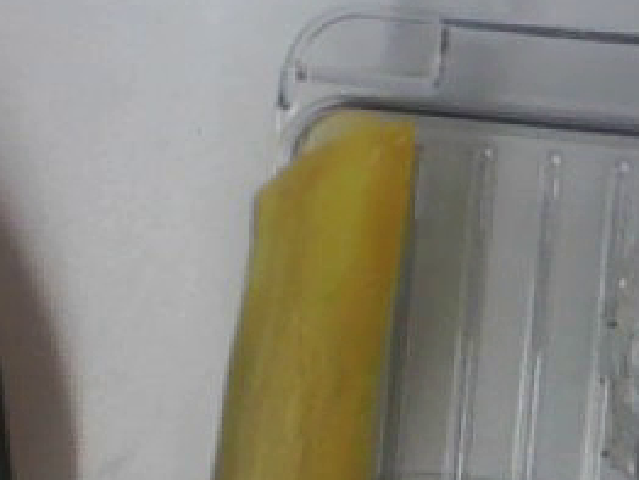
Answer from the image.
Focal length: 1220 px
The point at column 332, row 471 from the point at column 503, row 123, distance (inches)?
About 2.4 inches, straight-line.
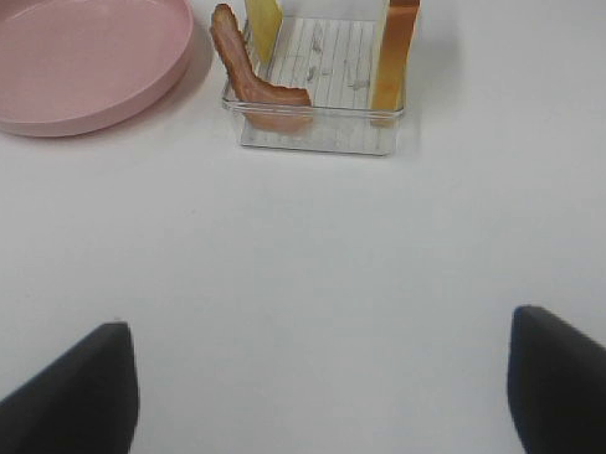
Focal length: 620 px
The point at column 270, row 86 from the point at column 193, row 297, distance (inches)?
About 6.8 inches, straight-line.
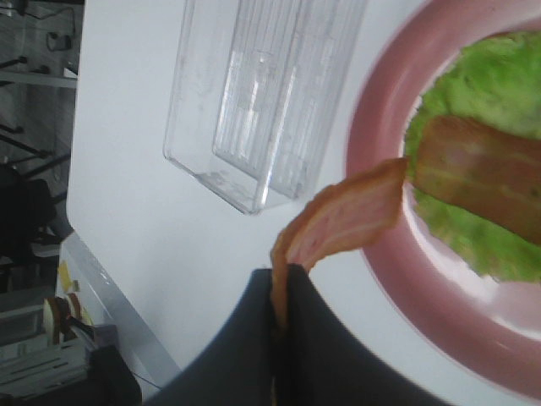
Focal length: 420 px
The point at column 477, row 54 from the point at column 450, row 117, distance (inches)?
About 1.3 inches, straight-line.
